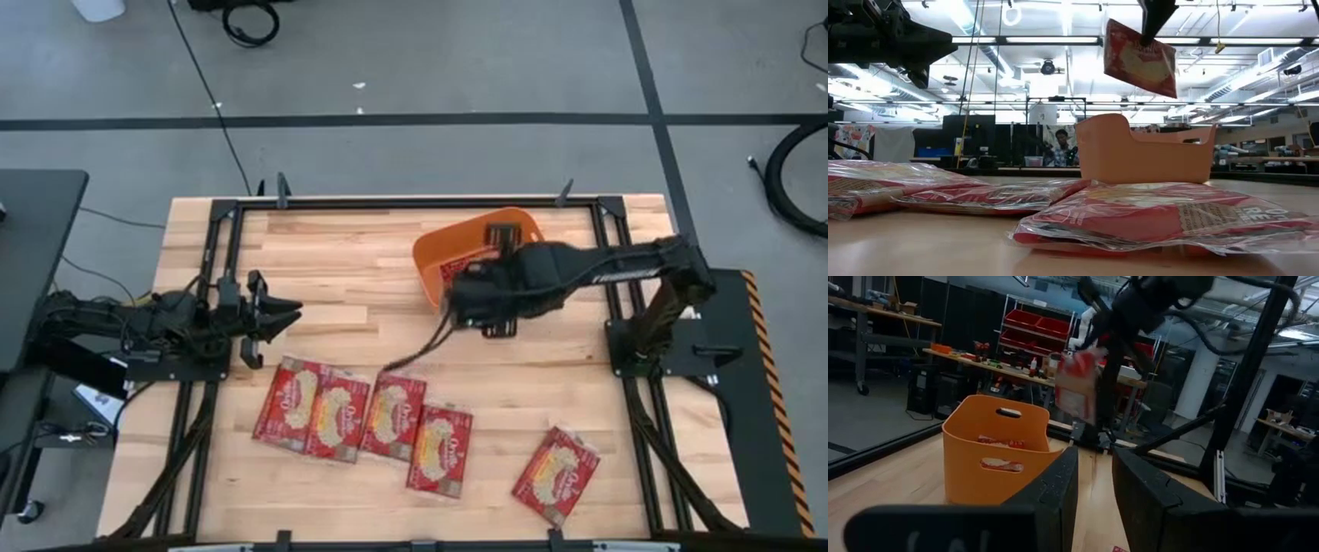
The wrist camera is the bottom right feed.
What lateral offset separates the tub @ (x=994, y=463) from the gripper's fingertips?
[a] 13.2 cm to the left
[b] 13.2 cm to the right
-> a
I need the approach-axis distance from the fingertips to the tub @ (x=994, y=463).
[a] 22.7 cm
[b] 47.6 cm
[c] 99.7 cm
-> a
